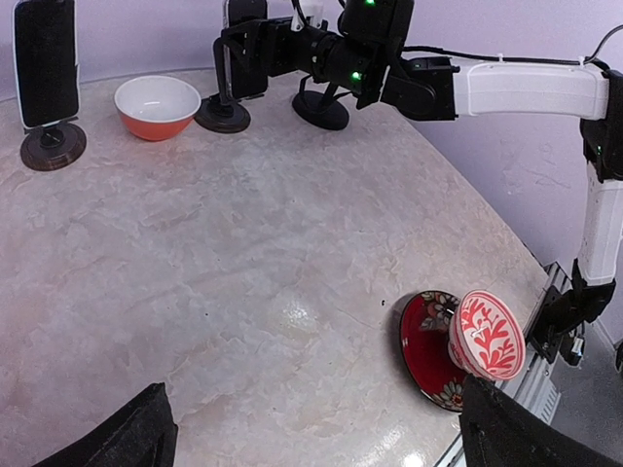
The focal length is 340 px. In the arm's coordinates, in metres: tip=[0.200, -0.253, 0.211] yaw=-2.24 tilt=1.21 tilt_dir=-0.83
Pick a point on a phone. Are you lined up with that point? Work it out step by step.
Phone: pixel (35, 91)
Going straight down, the gripper lands at: (221, 450)
Gap right in the image ≈ -0.278 m
Gap up in the image ≈ 0.267 m
Image right, in the arm's axes = (cos(yaw), sin(yaw)) = (cos(-2.24), sin(-2.24)) = (-0.620, -0.784)
Image up, in the arm's axes = (-sin(yaw), cos(yaw)) = (0.784, -0.620)
Move = gap right * image right + gap up * image up = -0.278 * (-0.620, -0.784) + 0.267 * (0.784, -0.620) = (0.382, 0.052) m
Goal = tip + move = (0.200, -0.253) + (0.382, 0.052) = (0.582, -0.201) m
Length of the move = sqrt(0.382^2 + 0.052^2) = 0.386 m
Lined up (within 0.02 m)? 0.386 >= 0.02, so no
